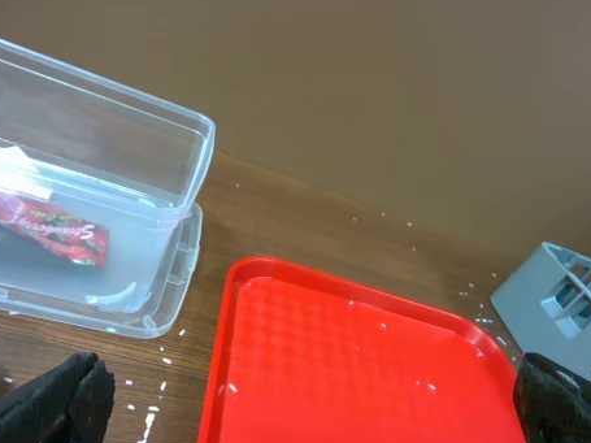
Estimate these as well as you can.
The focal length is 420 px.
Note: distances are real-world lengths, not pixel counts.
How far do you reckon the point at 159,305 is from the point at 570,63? 607 millimetres.
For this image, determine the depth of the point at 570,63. 561 millimetres.
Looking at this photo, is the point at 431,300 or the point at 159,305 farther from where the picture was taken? The point at 431,300.
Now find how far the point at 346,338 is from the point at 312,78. 346 millimetres.
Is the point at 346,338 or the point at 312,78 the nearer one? The point at 346,338.
